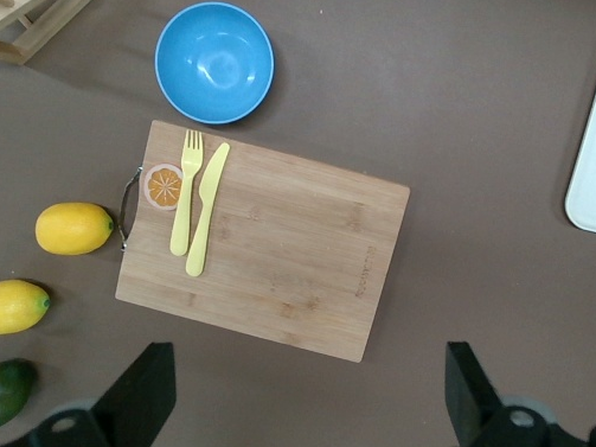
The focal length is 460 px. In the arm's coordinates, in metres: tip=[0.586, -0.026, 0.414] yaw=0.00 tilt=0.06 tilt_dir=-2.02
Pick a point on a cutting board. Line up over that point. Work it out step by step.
Cutting board: pixel (301, 255)
Going straight down, the gripper lands at: (341, 180)
Gap right in the image ≈ -0.052 m
Gap up in the image ≈ -0.094 m
Image right, in the arm's axes = (cos(yaw), sin(yaw)) = (cos(0.00), sin(0.00)) = (1.000, 0.000)
Image up, in the arm's axes = (-sin(yaw), cos(yaw)) = (0.000, 1.000)
Move = gap right * image right + gap up * image up = -0.052 * (1.000, 0.000) + (-0.094) * (0.000, 1.000) = (-0.052, -0.094) m
Goal = tip + move = (0.586, -0.026) + (-0.052, -0.094) = (0.534, -0.120) m
Distance to move = sqrt((-0.052)^2 + (-0.094)^2) = 0.107 m
Lined up before moving (within 0.02 m)? 0.107 >= 0.02, so no
